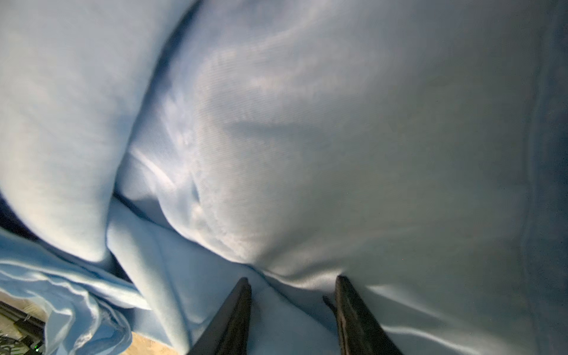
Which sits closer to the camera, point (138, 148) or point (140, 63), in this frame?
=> Point (140, 63).
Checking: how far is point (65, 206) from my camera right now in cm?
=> 8.3 cm.
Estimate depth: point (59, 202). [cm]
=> 8.1 cm.
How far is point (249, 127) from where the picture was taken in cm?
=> 6.8 cm.
